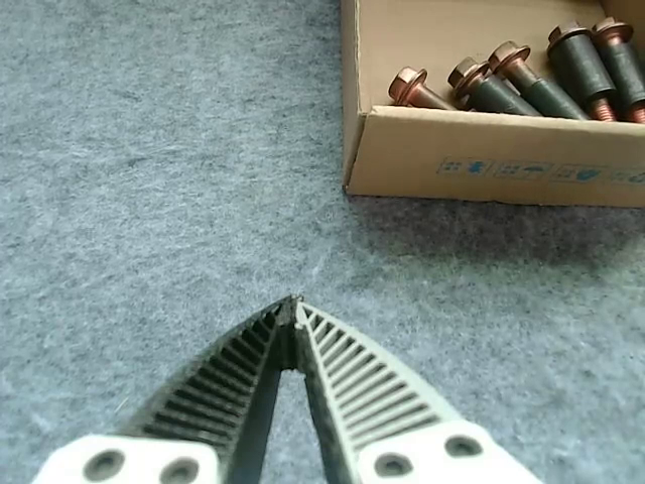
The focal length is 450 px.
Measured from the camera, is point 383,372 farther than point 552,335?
Nope.
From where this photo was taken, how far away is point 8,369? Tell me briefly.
In camera coordinates, point 8,369 has a depth of 157 mm.
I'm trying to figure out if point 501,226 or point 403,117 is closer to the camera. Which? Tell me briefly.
Of point 501,226 and point 403,117, the shallower in depth is point 403,117.
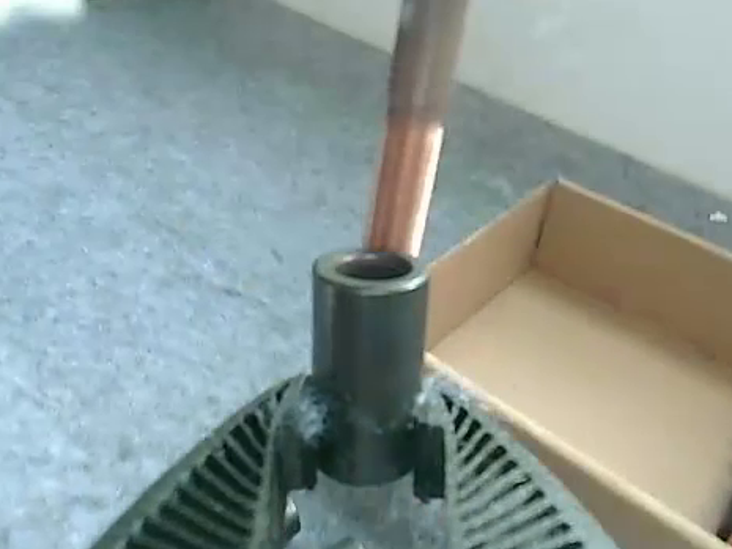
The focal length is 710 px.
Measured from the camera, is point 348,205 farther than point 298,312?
Yep.
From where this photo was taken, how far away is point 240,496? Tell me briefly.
In camera coordinates, point 240,496 has a depth of 96 mm.
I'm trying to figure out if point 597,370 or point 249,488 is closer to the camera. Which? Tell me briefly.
Of point 597,370 and point 249,488, the shallower in depth is point 249,488.
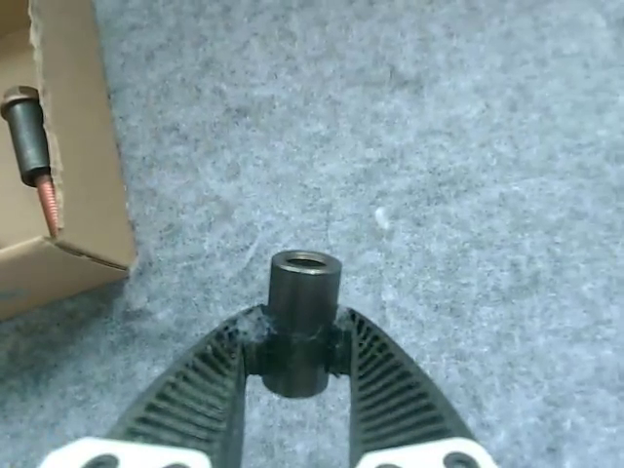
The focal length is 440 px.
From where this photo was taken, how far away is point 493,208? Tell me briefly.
In camera coordinates, point 493,208 has a depth of 169 mm.
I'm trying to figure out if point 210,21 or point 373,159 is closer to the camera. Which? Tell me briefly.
Of point 210,21 and point 373,159, the shallower in depth is point 373,159.
